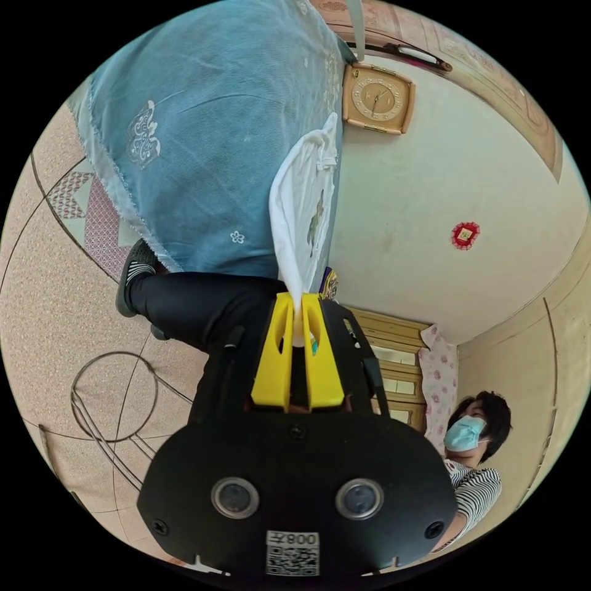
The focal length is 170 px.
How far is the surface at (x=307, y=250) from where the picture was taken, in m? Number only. 0.735
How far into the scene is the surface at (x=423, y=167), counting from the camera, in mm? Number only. 1007
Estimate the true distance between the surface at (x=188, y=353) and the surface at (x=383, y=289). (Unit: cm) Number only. 268.7
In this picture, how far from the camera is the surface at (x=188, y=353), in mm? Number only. 1140
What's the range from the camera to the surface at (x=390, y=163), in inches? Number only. 43.6
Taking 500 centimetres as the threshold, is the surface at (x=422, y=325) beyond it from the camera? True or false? false
